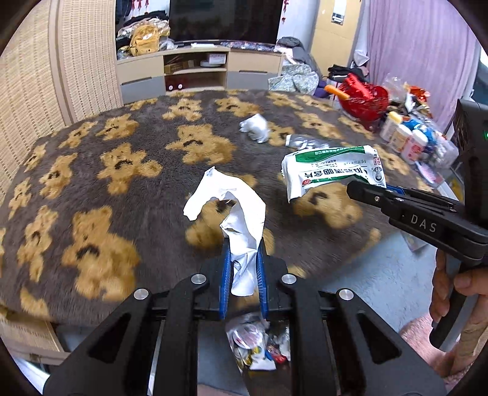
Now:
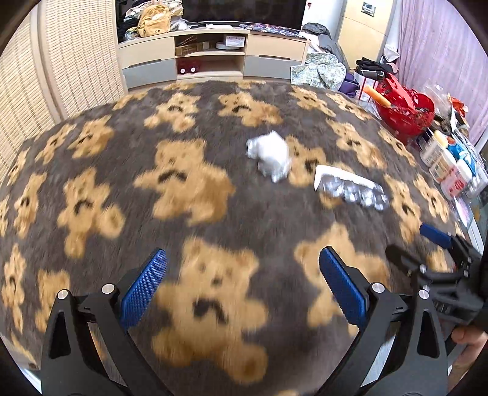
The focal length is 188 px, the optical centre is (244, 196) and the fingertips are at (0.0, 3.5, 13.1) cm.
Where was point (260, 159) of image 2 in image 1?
[249, 130]
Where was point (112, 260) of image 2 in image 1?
[154, 189]
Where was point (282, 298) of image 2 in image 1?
[274, 199]
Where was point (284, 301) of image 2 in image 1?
[276, 201]
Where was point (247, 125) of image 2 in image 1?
[238, 116]
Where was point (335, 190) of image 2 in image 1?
[300, 145]
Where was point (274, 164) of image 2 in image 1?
[259, 131]
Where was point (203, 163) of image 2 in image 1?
[212, 136]
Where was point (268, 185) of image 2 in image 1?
[256, 145]
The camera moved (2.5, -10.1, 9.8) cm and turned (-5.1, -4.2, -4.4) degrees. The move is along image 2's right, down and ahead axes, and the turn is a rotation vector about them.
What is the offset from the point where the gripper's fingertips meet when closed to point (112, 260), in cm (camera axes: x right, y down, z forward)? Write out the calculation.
Match in image 1: (154, 189)
Lens distortion: too large to triangulate
Depth: about 14.1 cm
Right of the camera: about -12.7 cm
Down from the camera: about 6.2 cm
Offset = (right, down, depth) - fingertips = (-12.7, 6.2, 14.1) - (0.0, 3.5, 13.1) = (-12.7, 2.7, 1.0) cm
If I closed now, would that point be between the fingertips? no
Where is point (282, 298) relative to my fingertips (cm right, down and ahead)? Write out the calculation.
Match in image 1: (274, 199)
Lens distortion: too large to triangulate
Depth: about 14.2 cm
Right of the camera: about 3.3 cm
Down from the camera: about 8.8 cm
Offset = (right, down, depth) - fingertips = (3.3, 8.8, 14.2) - (0.0, 3.5, 13.1) = (3.3, 5.3, 1.1) cm
If I closed now, would that point be between the fingertips? no
